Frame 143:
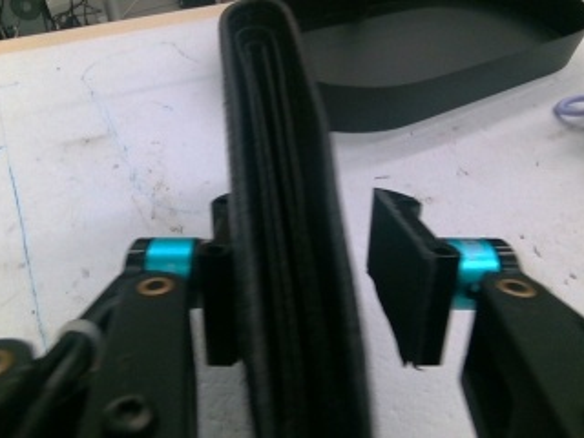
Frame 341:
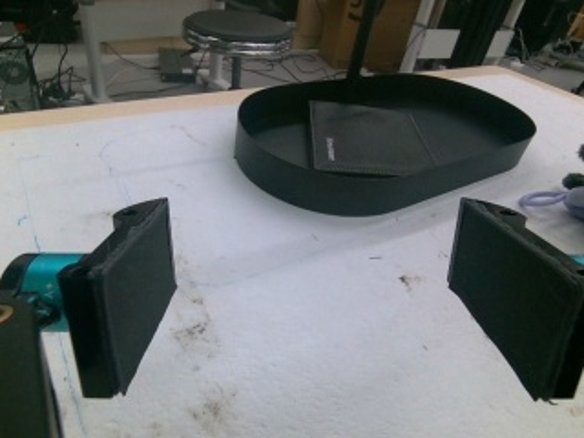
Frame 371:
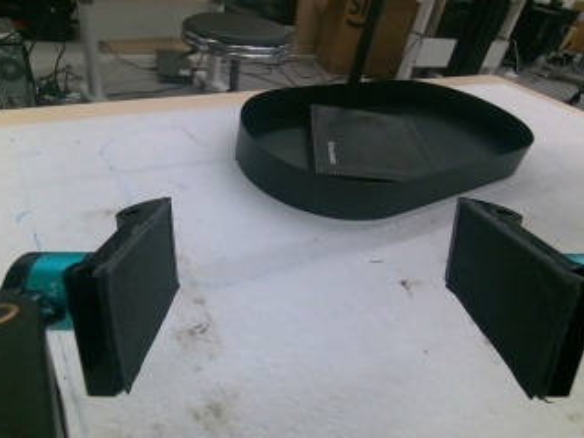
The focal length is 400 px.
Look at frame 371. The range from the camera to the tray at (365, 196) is 10 inches.
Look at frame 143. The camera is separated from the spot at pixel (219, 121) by 9 inches.
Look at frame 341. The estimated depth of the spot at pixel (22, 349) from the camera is 2 inches.
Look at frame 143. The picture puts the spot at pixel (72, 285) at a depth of 6 inches.
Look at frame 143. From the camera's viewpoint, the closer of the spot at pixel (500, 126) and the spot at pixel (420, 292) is the spot at pixel (420, 292).
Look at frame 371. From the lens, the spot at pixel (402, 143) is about 13 inches away.
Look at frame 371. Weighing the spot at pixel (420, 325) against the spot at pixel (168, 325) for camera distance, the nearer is the spot at pixel (168, 325).
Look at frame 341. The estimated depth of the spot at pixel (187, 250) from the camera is 9 inches.
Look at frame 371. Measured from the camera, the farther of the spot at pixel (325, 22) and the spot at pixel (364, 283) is the spot at pixel (325, 22).
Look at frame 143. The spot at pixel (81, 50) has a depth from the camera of 11 inches.
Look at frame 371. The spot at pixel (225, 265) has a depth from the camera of 9 inches.
